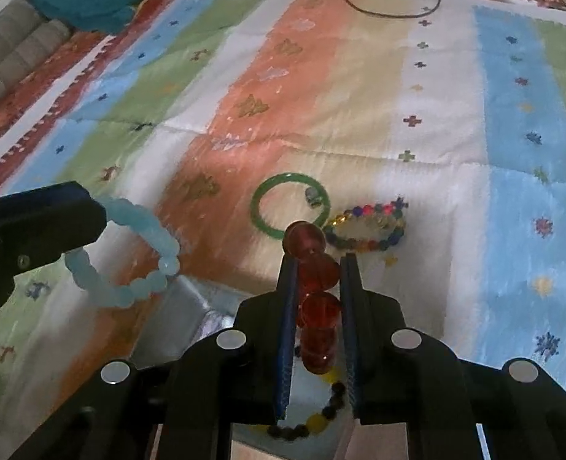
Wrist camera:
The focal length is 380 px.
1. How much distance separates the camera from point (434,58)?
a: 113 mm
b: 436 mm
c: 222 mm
b
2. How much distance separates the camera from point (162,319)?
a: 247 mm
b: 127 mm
a
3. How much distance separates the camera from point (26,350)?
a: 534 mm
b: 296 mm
b
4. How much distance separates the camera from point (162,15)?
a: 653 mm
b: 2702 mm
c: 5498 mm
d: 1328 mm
a
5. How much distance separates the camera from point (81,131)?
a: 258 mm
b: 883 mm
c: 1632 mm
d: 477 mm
d
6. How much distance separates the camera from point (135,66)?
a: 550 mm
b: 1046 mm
a
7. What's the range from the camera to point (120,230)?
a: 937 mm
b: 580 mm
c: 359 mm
c
